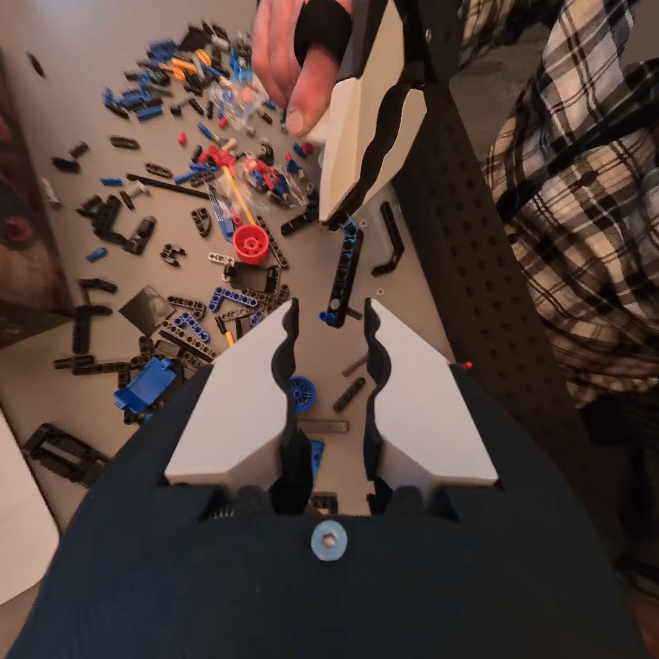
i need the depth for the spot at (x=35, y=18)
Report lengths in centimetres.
about 27.9 cm

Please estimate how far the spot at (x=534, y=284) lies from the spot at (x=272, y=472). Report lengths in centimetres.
about 36.0 cm

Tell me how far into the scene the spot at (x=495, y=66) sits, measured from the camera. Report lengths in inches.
about 52.2 in

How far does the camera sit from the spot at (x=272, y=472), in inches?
about 2.8 in

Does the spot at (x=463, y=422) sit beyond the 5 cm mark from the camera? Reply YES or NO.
YES

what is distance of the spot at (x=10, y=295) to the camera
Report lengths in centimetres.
about 19.0 cm

